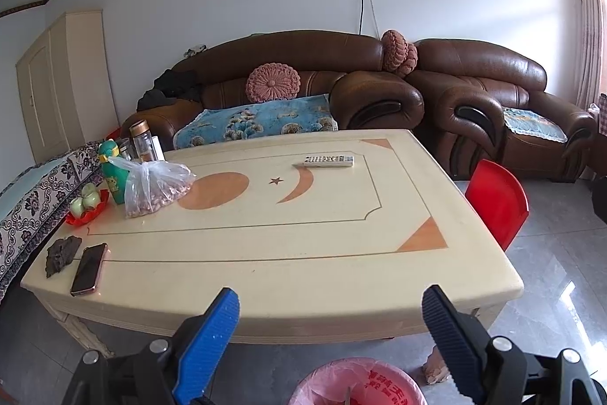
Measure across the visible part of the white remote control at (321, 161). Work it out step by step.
Real span ≈ 14.2 cm
Endpoints: (303, 161), (354, 161)
Span in pixels = 354 - 303 = 51 px
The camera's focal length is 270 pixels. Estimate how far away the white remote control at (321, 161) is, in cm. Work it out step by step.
Distance = focal length · real span / span in pixels = 270 · 14.2 / 51 = 75.2 cm
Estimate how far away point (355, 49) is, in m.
1.659
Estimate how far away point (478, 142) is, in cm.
142.3
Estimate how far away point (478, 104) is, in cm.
128.3
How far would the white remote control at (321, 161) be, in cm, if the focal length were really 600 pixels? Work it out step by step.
Distance = focal length · real span / span in pixels = 600 · 14.2 / 51 = 167.1 cm
